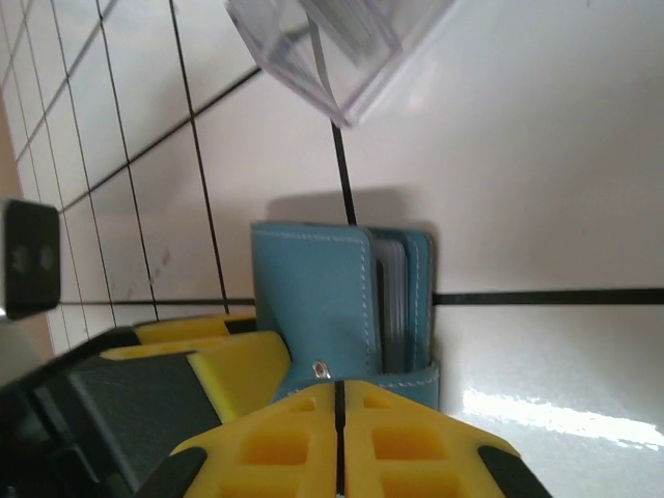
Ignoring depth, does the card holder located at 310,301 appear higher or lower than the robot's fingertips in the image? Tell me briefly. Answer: In the image, the card holder located at 310,301 appears higher than the robot's fingertips.
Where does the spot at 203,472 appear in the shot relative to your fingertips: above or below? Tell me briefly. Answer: In the shot, the spot at 203,472 is below the fingertips.
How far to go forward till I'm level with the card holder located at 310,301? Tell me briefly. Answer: Looks like 5.2 cm.
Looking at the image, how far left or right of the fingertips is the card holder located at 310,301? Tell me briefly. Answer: Looks like 1.0 cm to the left.
